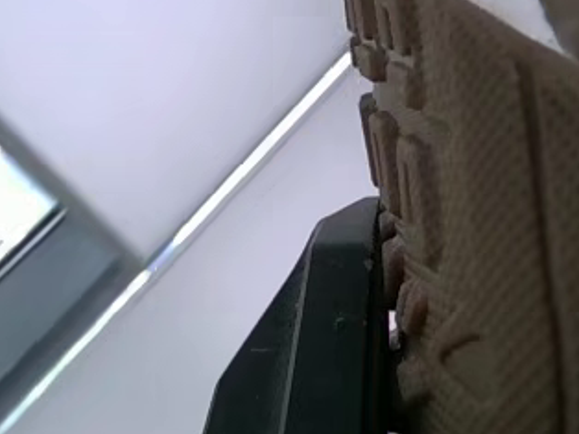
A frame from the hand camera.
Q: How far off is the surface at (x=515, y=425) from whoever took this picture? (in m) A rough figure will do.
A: 0.06 m
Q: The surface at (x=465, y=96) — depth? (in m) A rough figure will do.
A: 0.06 m
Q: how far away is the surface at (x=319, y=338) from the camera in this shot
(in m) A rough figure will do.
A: 0.07 m
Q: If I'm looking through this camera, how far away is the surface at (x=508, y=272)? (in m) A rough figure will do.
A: 0.06 m
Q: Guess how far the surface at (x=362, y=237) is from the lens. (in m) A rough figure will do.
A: 0.08 m
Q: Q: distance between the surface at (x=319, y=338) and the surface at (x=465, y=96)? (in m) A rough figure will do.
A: 0.03 m
